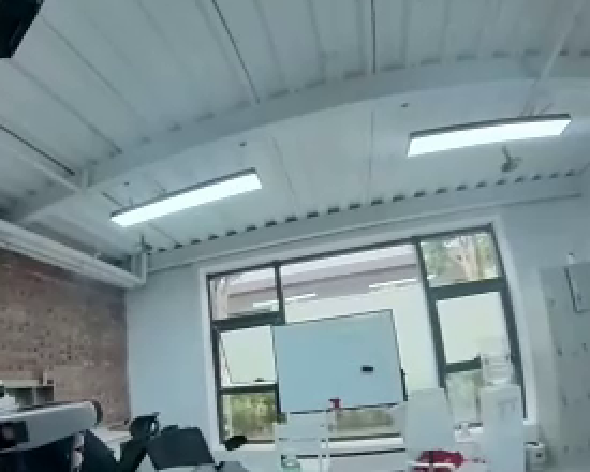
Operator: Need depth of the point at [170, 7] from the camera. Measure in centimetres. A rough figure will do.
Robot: 137 centimetres
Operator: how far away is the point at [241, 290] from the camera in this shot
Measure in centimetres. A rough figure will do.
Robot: 401 centimetres
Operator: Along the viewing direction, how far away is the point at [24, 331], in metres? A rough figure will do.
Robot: 2.18 metres
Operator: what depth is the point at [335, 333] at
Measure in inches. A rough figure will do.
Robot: 121 inches
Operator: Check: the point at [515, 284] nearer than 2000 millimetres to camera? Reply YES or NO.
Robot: NO
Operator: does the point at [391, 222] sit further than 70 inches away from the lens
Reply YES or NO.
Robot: YES
